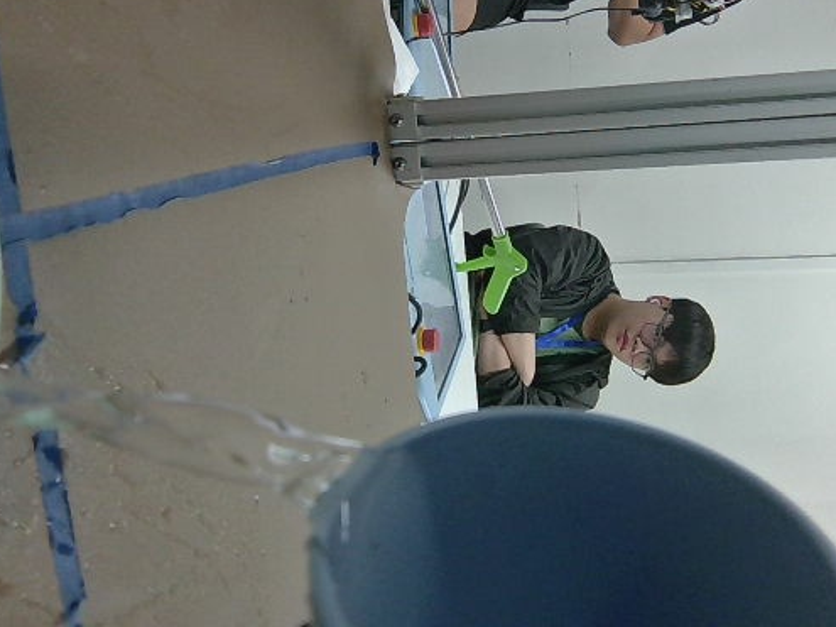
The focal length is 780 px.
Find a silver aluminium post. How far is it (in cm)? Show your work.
Pixel: (694, 120)
Endpoints: (699, 80), (705, 163)
Size in the image = √((705 - 699)² + (163 - 80)²) = 83 px
True size ≈ 5.8 cm
Distance = focal length · true size / size in the image = 780 · 5.8 / 83 = 54.5 cm
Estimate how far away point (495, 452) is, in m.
0.192
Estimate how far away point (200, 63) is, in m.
0.347
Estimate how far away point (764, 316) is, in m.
2.518
